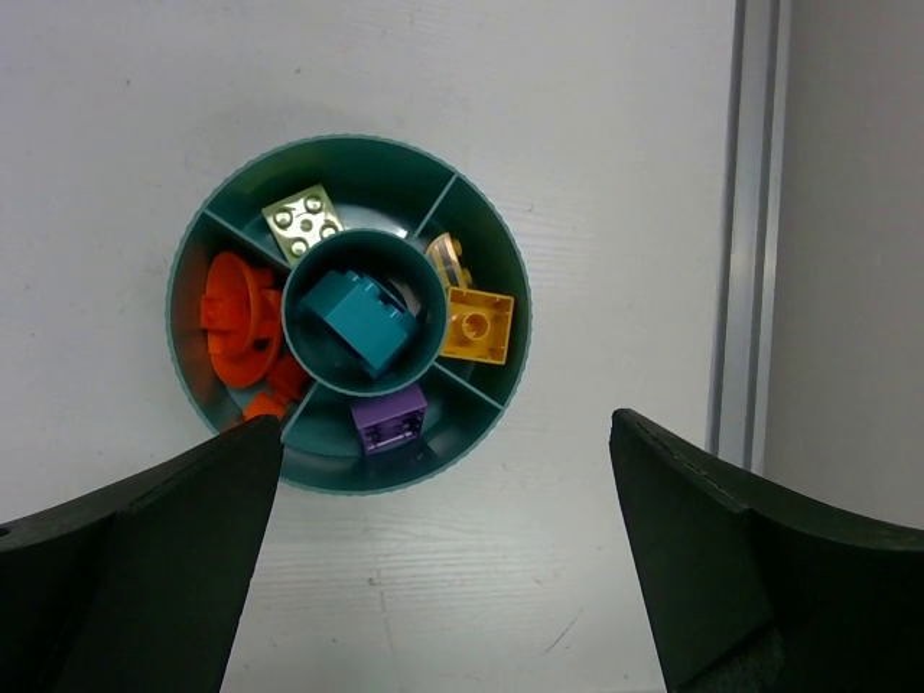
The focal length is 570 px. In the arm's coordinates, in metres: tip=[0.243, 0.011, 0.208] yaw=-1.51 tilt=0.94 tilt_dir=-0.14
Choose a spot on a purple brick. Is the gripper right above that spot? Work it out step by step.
Purple brick: pixel (390, 419)
Spot straight below the gripper: (393, 404)
Gap right in the image ≈ -0.001 m
Gap up in the image ≈ -0.006 m
Image right, in the arm's axes = (cos(yaw), sin(yaw)) = (cos(-1.51), sin(-1.51)) = (0.061, -0.998)
Image up, in the arm's axes = (-sin(yaw), cos(yaw)) = (0.998, 0.061)
Move = gap right * image right + gap up * image up = -0.001 * (0.061, -0.998) + (-0.006) * (0.998, 0.061) = (-0.006, 0.001) m
Target = tip + move = (0.243, 0.011) + (-0.006, 0.001) = (0.237, 0.012) m
Distance to move = sqrt((-0.006)^2 + 0.001^2) = 0.006 m
Lined up (within 0.02 m)? 0.006 < 0.02, so yes
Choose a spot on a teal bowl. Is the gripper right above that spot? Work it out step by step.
Teal bowl: pixel (386, 186)
Spot straight below the gripper: (393, 404)
Gap right in the image ≈ 0.000 m
Gap up in the image ≈ 0.105 m
Image right, in the arm's axes = (cos(yaw), sin(yaw)) = (cos(-1.51), sin(-1.51)) = (0.061, -0.998)
Image up, in the arm's axes = (-sin(yaw), cos(yaw)) = (0.998, 0.061)
Move = gap right * image right + gap up * image up = 0.000 * (0.061, -0.998) + 0.105 * (0.998, 0.061) = (0.105, 0.006) m
Target = tip + move = (0.243, 0.011) + (0.105, 0.006) = (0.348, 0.017) m
Distance to move = sqrt(0.105^2 + 0.006^2) = 0.105 m
Lined up (within 0.02 m)? 0.105 >= 0.02, so no
